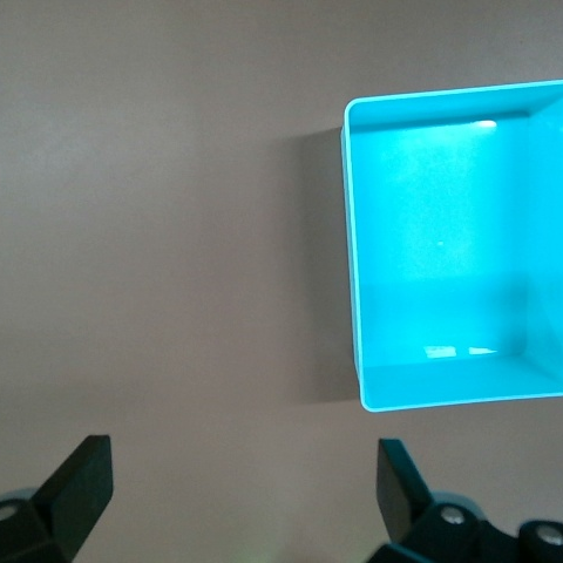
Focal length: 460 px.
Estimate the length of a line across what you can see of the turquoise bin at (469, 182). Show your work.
True span ≈ 31.9 cm
Edge pixels: (468, 89), (486, 400)
Span in the image = √((486 − 468)² + (400 − 89)²) = 312 px
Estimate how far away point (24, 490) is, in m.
0.619
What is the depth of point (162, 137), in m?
0.532
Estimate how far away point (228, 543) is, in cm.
63.3
